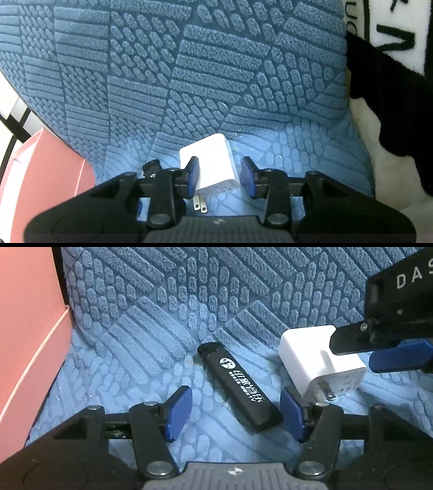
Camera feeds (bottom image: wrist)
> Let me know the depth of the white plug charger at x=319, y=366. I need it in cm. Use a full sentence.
The white plug charger at x=319, y=366 appears at a camera distance of 16.5 cm.
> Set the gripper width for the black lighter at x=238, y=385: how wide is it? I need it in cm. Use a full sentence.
The physical width of the black lighter at x=238, y=385 comes out to 2.1 cm.
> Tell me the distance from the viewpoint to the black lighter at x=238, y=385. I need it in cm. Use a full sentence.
The photo places the black lighter at x=238, y=385 at a depth of 17.1 cm.
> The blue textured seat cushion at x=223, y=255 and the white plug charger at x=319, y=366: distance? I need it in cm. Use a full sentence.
distance from the blue textured seat cushion at x=223, y=255 to the white plug charger at x=319, y=366 is roughly 10.5 cm
